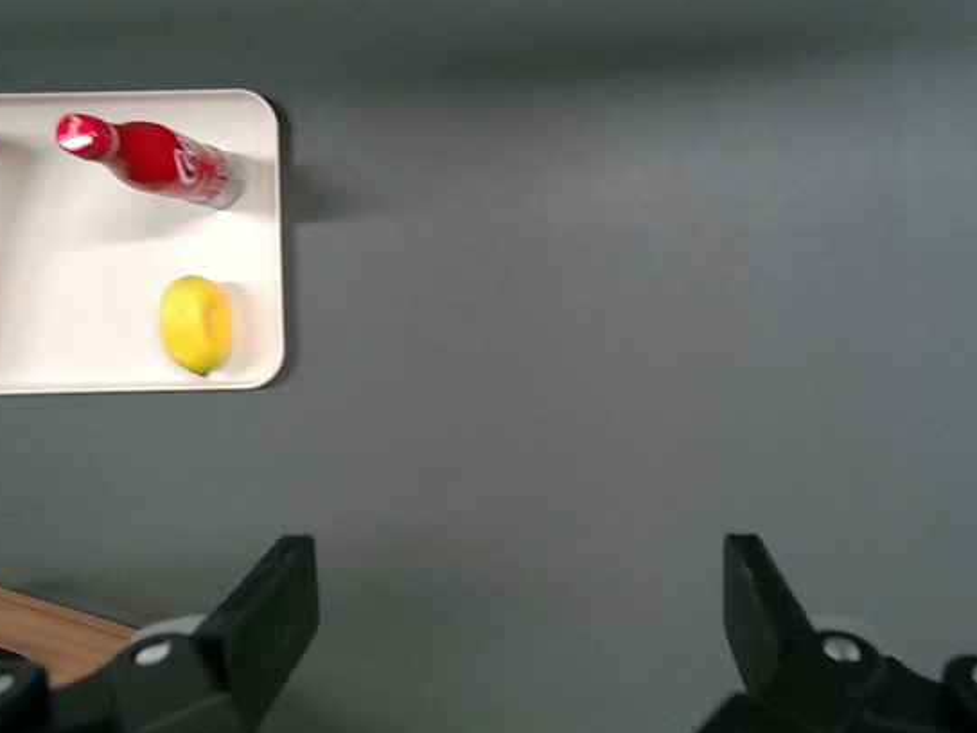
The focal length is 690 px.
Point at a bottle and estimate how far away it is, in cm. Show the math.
Pixel: (149, 157)
Edge pixels: (137, 187), (163, 126)
Size in the image = √((163 - 137)² + (187 - 126)²) = 66 px
Physical size ≈ 5.0 cm
Distance = focal length · physical size / size in the image = 690 · 5.0 / 66 = 52.3 cm
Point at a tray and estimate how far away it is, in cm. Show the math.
Pixel: (78, 254)
Edge pixels: (122, 92), (129, 390)
Size in the image = √((129 - 122)² + (390 - 92)²) = 298 px
Physical size ≈ 26.6 cm
Distance = focal length · physical size / size in the image = 690 · 26.6 / 298 = 61.6 cm
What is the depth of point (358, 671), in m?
0.620
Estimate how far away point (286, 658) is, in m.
0.127
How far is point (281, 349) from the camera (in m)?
0.613
